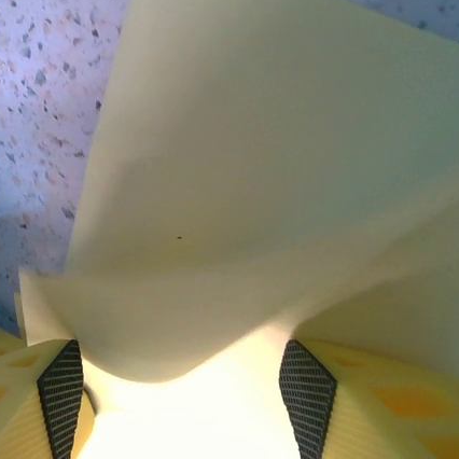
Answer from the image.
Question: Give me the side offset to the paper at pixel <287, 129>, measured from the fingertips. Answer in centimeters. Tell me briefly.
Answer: 1.8 cm to the right or so.

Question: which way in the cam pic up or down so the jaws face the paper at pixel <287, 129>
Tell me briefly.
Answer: Direction: up.

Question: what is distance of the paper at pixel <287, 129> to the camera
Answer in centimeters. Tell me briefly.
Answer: 7.6 cm from the camera.

